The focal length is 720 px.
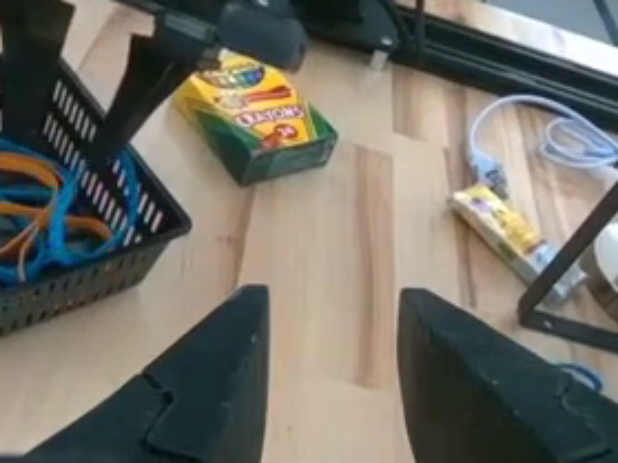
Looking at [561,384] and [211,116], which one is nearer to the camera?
[561,384]

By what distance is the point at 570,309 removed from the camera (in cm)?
47.2

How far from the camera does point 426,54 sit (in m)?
0.612

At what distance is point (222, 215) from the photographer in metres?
0.430

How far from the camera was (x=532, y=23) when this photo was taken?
0.758 metres

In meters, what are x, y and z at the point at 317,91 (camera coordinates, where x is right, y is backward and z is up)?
(0.006, -0.551, 0.108)

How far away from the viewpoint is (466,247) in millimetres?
481

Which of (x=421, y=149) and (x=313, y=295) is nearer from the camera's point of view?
(x=313, y=295)

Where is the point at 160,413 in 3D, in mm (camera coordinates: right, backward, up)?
(-14, -66, -17)

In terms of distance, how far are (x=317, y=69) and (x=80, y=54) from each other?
0.609ft

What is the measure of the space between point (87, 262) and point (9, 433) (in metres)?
0.079

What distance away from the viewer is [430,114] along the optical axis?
0.580 meters

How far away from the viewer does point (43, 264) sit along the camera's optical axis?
0.359 meters

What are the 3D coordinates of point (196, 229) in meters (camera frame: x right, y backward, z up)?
(-0.066, -0.416, 0.002)

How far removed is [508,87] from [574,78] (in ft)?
0.274

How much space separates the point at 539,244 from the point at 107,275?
281 mm

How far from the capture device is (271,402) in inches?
13.97

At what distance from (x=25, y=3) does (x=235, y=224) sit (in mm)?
177

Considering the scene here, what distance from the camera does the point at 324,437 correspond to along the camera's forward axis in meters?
0.351

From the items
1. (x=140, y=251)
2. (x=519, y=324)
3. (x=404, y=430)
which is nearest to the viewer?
(x=140, y=251)

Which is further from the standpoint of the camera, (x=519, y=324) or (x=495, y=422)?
(x=519, y=324)

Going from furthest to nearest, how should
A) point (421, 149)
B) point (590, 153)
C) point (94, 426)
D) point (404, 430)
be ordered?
point (590, 153) → point (421, 149) → point (404, 430) → point (94, 426)

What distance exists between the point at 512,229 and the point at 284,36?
24.9cm
